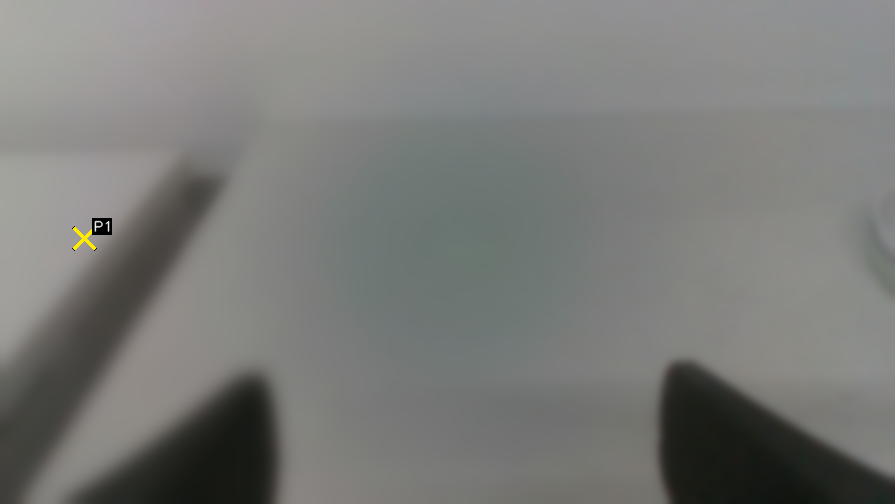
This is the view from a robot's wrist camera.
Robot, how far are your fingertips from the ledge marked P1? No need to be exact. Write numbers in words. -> forty-four centimetres
